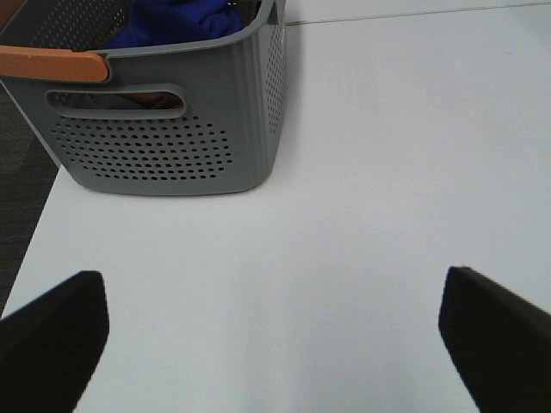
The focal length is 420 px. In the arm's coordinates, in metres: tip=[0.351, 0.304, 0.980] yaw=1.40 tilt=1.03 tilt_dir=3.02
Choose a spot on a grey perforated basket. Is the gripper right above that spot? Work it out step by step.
Grey perforated basket: pixel (164, 151)
Spot straight below the gripper: below the image
Gap right in the image ≈ -0.119 m
Gap up in the image ≈ 0.240 m
Image right, in the arm's axes = (cos(yaw), sin(yaw)) = (cos(1.40), sin(1.40)) = (0.170, 0.985)
Image up, in the arm's axes = (-sin(yaw), cos(yaw)) = (-0.985, 0.170)
Move = gap right * image right + gap up * image up = -0.119 * (0.170, 0.985) + 0.240 * (-0.985, 0.170) = (-0.257, -0.076) m
New position = tip + move = (0.351, 0.304) + (-0.257, -0.076) = (0.094, 0.228) m
Distance to move = sqrt((-0.257)^2 + (-0.076)^2) = 0.268 m
Lined up (within 0.02 m)? 0.268 >= 0.02, so no
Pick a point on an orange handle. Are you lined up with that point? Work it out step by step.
Orange handle: pixel (52, 63)
Spot straight below the gripper: below the image
Gap right in the image ≈ -0.176 m
Gap up in the image ≈ 0.230 m
Image right, in the arm's axes = (cos(yaw), sin(yaw)) = (cos(1.40), sin(1.40)) = (0.170, 0.985)
Image up, in the arm's axes = (-sin(yaw), cos(yaw)) = (-0.985, 0.170)
Move = gap right * image right + gap up * image up = -0.176 * (0.170, 0.985) + 0.230 * (-0.985, 0.170) = (-0.256, -0.134) m
New position = tip + move = (0.351, 0.304) + (-0.256, -0.134) = (0.095, 0.170) m
Distance to move = sqrt((-0.256)^2 + (-0.134)^2) = 0.289 m
Lined up (within 0.02 m)? 0.289 >= 0.02, so no
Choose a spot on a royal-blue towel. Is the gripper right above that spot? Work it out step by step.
Royal-blue towel: pixel (176, 21)
Spot straight below the gripper: below the image
Gap right in the image ≈ -0.120 m
Gap up in the image ≈ 0.403 m
Image right, in the arm's axes = (cos(yaw), sin(yaw)) = (cos(1.40), sin(1.40)) = (0.170, 0.985)
Image up, in the arm's axes = (-sin(yaw), cos(yaw)) = (-0.985, 0.170)
Move = gap right * image right + gap up * image up = -0.120 * (0.170, 0.985) + 0.403 * (-0.985, 0.170) = (-0.417, -0.050) m
New position = tip + move = (0.351, 0.304) + (-0.417, -0.050) = (-0.066, 0.254) m
Distance to move = sqrt((-0.417)^2 + (-0.050)^2) = 0.420 m
Lined up (within 0.02 m)? 0.420 >= 0.02, so no
